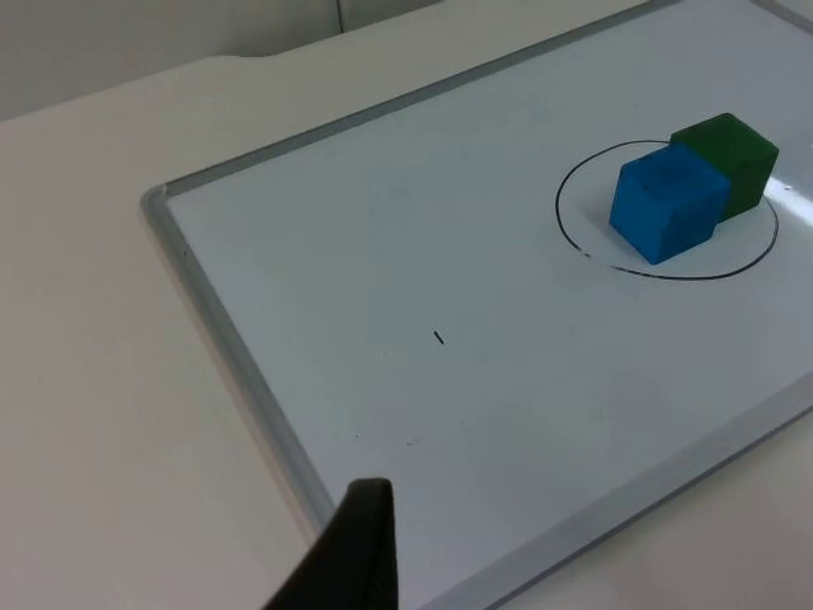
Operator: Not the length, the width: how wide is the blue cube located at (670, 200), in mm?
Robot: approx. 75 mm
